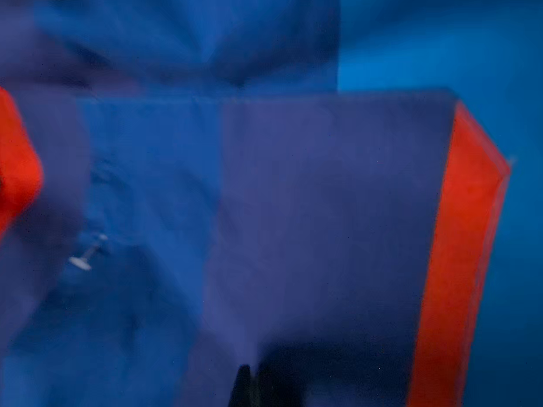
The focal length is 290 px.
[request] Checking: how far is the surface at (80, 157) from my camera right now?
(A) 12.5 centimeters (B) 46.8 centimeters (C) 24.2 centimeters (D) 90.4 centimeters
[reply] A
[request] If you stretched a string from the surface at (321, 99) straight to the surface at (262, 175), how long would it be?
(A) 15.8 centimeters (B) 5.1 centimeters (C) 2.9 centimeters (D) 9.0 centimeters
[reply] C
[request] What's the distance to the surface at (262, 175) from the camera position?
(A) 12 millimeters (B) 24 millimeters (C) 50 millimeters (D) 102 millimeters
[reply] D
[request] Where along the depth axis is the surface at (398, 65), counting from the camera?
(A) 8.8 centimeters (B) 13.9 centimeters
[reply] A
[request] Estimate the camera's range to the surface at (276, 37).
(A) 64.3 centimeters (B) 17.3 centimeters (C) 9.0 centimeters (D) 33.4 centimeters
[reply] C
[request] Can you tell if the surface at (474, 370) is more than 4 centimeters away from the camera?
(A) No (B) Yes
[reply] B
